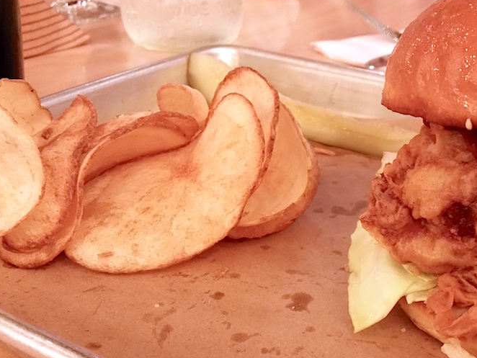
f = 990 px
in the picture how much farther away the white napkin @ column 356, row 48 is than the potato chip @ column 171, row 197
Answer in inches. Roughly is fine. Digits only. 8
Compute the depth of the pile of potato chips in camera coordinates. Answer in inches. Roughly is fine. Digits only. 15
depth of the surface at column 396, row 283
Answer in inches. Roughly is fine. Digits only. 13
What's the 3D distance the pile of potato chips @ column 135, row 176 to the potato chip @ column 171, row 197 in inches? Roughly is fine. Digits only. 1
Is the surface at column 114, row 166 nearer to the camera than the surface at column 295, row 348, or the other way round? surface at column 295, row 348
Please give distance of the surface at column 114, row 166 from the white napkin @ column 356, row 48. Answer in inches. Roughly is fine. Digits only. 9
